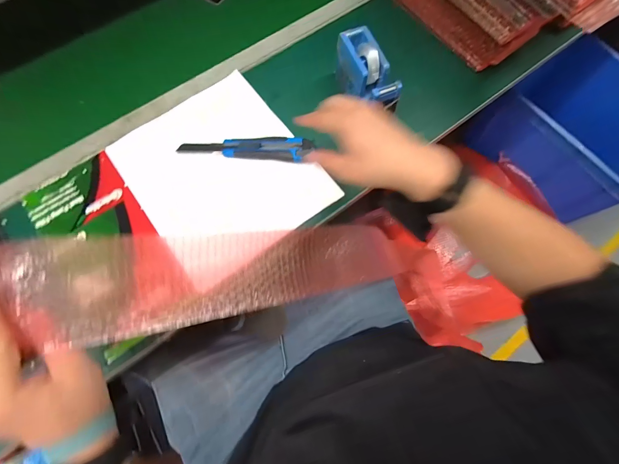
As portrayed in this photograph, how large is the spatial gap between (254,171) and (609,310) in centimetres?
42.6

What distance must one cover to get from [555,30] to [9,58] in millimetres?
1153

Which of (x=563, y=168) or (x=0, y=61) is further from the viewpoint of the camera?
(x=563, y=168)

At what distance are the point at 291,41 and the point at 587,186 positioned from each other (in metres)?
1.087

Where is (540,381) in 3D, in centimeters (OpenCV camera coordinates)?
(17.0, 10.9, 21.7)

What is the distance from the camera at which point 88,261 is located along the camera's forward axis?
406mm

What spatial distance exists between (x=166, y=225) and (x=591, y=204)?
1361 millimetres

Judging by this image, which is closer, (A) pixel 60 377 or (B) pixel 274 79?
(A) pixel 60 377

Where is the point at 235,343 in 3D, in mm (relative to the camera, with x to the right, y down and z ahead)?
(-156, 234, 621)

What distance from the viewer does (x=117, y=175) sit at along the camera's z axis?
455mm

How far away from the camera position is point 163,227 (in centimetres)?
43.6

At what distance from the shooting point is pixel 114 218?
436 millimetres

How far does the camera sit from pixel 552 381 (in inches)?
8.22

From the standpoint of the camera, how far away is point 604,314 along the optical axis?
24.0 cm

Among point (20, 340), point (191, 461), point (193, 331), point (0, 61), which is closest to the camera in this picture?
point (20, 340)

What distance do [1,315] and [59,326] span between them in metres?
0.039

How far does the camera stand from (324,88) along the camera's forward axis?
20.05 inches

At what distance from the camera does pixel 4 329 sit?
23.8 cm

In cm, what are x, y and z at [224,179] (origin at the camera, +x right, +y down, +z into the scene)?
(-13.3, -8.2, 46.1)

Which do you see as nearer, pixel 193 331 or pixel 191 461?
pixel 191 461

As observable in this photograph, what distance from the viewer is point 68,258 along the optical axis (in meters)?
0.400

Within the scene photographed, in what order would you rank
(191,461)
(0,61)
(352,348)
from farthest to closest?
(0,61) > (191,461) > (352,348)

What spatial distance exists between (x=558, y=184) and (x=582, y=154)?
8.72 inches
